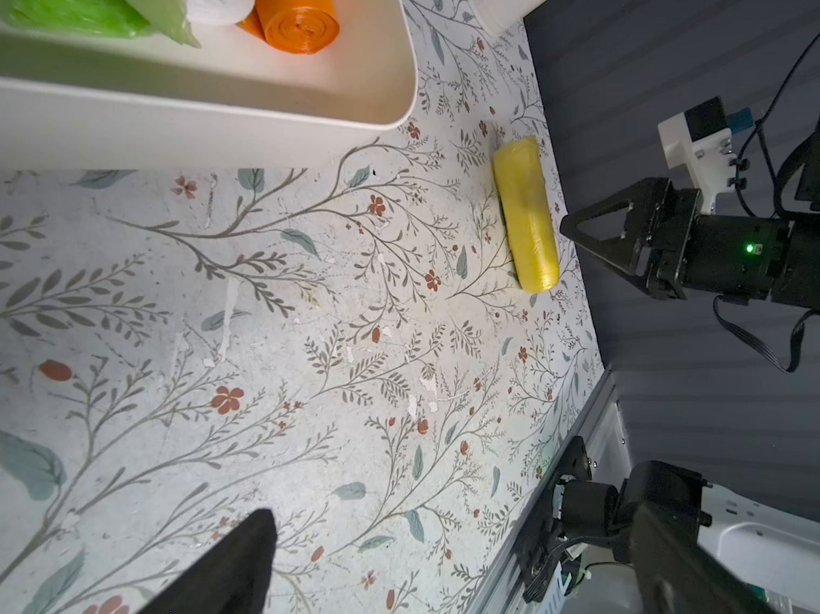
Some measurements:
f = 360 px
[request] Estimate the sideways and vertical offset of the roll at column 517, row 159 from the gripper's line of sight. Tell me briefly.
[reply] Move 0.072 m right and 0.058 m up.
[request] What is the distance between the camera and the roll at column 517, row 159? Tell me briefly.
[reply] 0.387 m.
